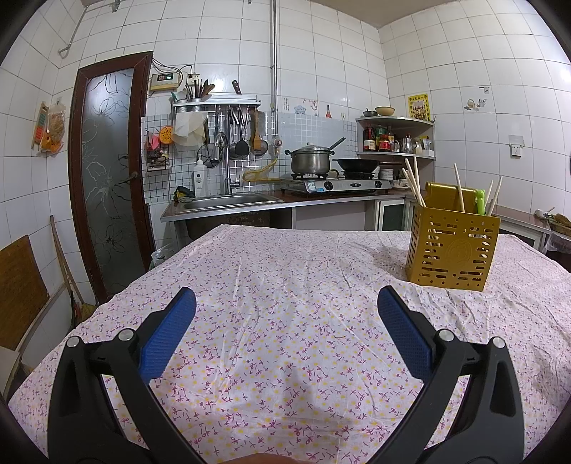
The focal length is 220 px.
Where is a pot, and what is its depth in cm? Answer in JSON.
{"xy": [312, 158], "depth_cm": 125.3}
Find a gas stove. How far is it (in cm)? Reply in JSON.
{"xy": [308, 184], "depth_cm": 115.1}
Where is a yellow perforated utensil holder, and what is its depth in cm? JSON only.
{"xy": [453, 245], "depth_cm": 26.8}
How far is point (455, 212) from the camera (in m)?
0.257
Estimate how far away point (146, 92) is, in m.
1.054
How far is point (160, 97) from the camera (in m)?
1.109
